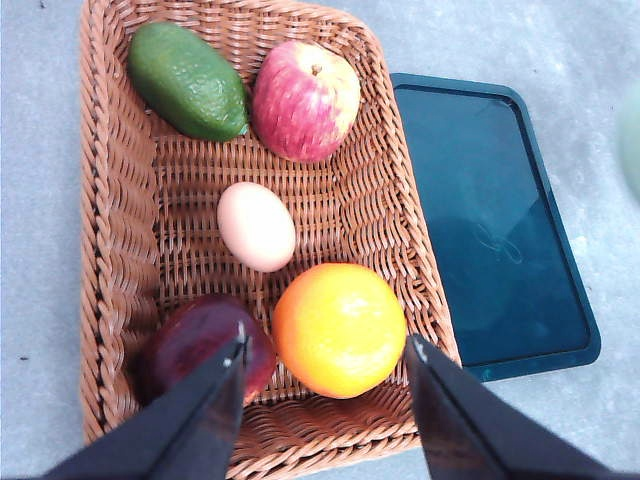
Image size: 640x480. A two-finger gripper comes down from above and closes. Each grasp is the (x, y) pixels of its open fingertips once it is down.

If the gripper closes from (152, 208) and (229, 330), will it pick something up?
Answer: No

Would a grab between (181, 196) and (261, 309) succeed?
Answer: No

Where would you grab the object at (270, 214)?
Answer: [[227, 291], [272, 187]]

